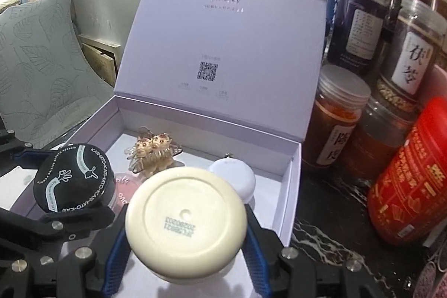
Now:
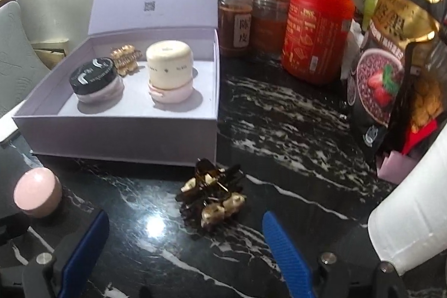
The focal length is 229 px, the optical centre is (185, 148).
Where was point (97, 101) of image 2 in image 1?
hidden
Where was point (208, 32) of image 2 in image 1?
[289, 144]
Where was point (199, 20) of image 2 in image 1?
[279, 121]
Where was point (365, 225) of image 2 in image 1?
out of view
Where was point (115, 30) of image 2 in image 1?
[150, 98]
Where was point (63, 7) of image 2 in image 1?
[117, 9]
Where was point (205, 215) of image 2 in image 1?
out of view
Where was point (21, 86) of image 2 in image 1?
[60, 88]
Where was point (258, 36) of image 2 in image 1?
[353, 153]
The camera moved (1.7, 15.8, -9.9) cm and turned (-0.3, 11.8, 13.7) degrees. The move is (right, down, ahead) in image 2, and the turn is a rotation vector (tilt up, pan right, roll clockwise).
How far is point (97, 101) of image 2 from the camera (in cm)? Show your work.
Same point in image 1: hidden, so can't triangulate
Estimated depth: about 28.3 cm
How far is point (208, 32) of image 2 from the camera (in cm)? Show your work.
Same point in image 1: (289, 144)
Lens distortion: too large to triangulate
Estimated depth: about 32.3 cm
